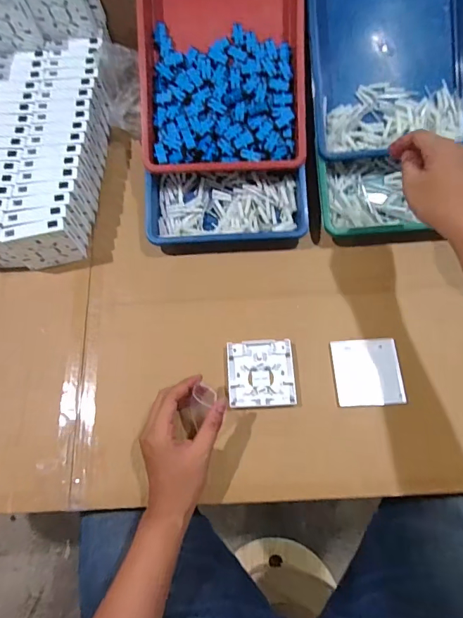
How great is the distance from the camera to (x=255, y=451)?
0.494 metres

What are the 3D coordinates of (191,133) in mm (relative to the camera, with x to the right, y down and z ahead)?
(-60, -261, 583)

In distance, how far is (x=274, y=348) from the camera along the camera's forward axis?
20.92 inches

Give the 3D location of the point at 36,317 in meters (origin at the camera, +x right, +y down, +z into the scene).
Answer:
(-0.288, 0.012, 0.578)

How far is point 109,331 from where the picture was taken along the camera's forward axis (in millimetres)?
561

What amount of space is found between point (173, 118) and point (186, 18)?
161 mm

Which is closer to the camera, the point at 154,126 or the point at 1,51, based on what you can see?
the point at 154,126

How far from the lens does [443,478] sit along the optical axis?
0.498 metres

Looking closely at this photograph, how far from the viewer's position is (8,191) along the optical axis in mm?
548

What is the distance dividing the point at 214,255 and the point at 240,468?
0.314 meters

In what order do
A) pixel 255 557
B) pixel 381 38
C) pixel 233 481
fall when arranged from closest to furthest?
pixel 233 481
pixel 381 38
pixel 255 557

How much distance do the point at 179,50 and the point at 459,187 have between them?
1.472 feet

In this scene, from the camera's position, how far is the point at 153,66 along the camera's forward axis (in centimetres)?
57.6

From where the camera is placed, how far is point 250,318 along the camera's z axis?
59.0cm

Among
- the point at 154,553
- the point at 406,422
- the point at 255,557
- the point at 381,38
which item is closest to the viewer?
the point at 154,553

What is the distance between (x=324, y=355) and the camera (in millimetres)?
534

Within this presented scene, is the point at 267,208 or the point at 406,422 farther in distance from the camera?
the point at 267,208

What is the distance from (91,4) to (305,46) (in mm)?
342

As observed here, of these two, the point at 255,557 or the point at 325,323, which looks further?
the point at 255,557

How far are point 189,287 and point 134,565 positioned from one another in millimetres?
364

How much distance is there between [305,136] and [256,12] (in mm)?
214

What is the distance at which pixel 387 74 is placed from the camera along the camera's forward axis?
1.931ft

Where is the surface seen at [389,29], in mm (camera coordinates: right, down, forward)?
(237, -419, 588)
